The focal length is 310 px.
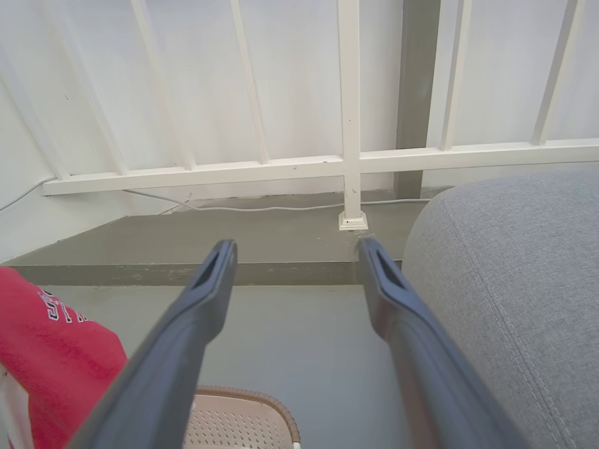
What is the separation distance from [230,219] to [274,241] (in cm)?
18.7

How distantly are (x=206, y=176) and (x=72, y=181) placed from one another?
0.384 meters

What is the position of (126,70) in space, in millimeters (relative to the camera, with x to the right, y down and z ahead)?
(-487, -433, 827)

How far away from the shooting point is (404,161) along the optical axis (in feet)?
2.214

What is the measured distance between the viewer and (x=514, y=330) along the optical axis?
0.235 m

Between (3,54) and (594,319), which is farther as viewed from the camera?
(3,54)

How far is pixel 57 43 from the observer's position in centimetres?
69.4

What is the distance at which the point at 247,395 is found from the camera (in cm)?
38.7

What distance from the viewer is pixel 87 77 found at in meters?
0.655

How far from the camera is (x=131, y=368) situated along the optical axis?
6.1 centimetres

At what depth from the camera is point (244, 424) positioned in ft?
1.368

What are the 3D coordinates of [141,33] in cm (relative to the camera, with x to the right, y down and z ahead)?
(-31.0, -37.6, 57.6)

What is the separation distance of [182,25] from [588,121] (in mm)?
1095

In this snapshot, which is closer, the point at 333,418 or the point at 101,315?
the point at 333,418

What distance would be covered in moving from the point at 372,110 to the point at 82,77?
721mm

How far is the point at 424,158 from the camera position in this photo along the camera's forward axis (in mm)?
667

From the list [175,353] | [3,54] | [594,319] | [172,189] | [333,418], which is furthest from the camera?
[172,189]
